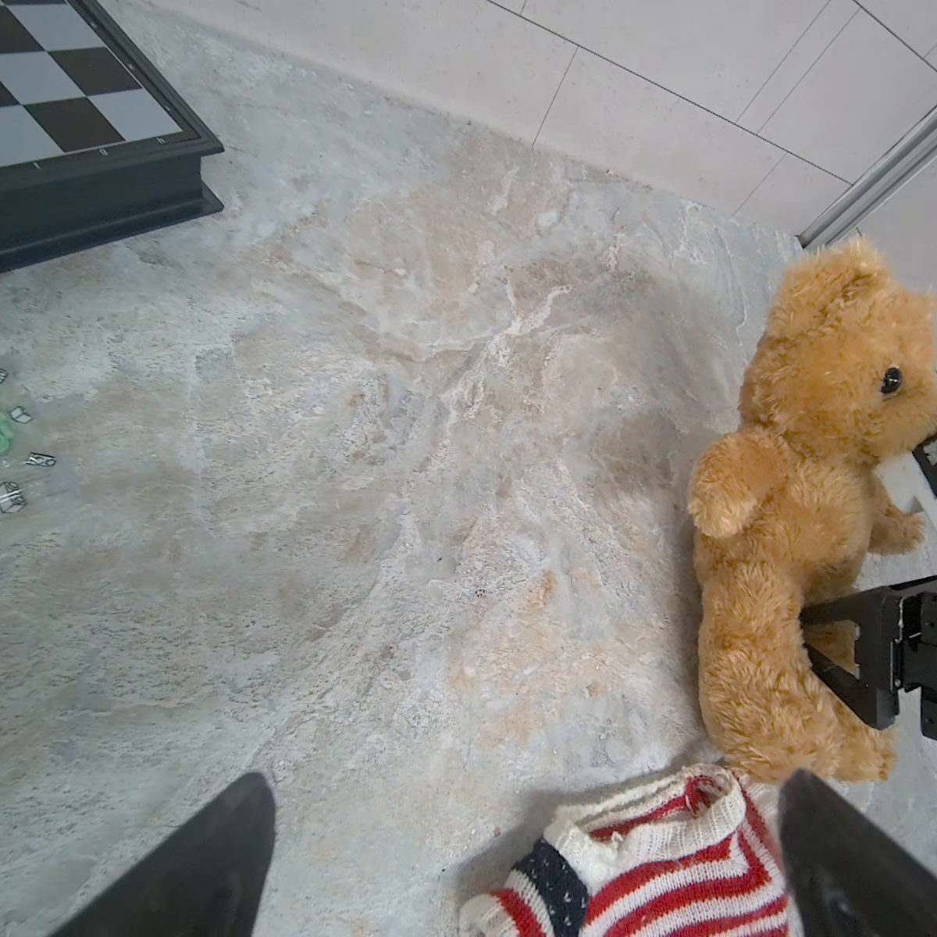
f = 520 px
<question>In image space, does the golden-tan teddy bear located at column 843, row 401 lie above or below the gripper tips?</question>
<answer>above</answer>
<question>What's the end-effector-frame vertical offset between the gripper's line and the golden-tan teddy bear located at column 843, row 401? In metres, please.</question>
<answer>up by 0.001 meters</answer>
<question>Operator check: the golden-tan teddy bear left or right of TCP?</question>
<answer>right</answer>
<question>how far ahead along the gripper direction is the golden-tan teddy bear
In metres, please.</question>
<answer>0.223 meters</answer>
